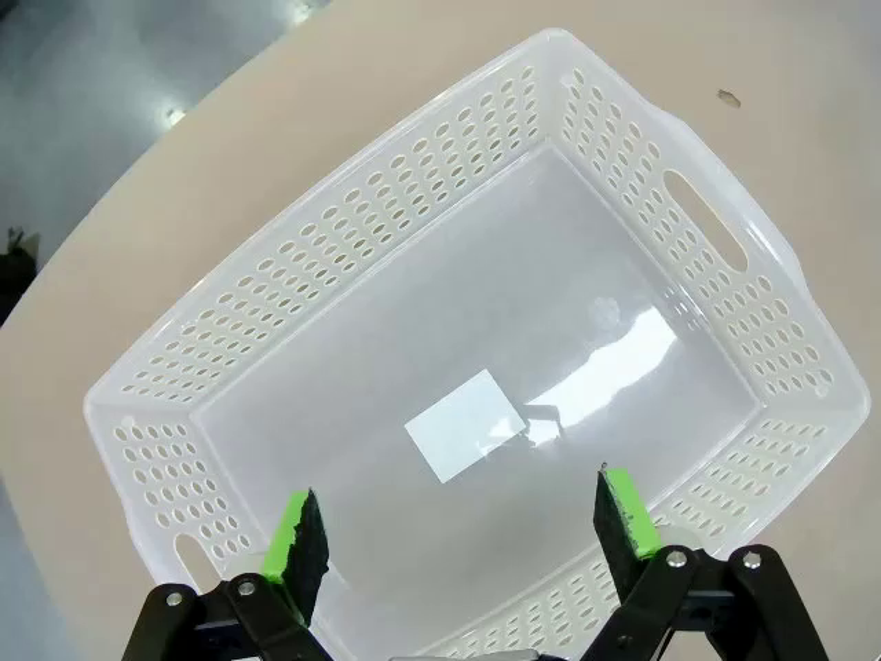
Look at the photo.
Input: Would you say the white label is wider than 15 mm? Answer in JSON.
Output: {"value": true}
Input: What is the true length of the white label, not its size in pixels (mm)? Answer in JSON.
Output: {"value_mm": 50}
Input: Judging from the image, how far is the basket @ (415, 181) from the white label @ (464, 426) (mm)? Answer in JSON.
Output: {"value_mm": 120}
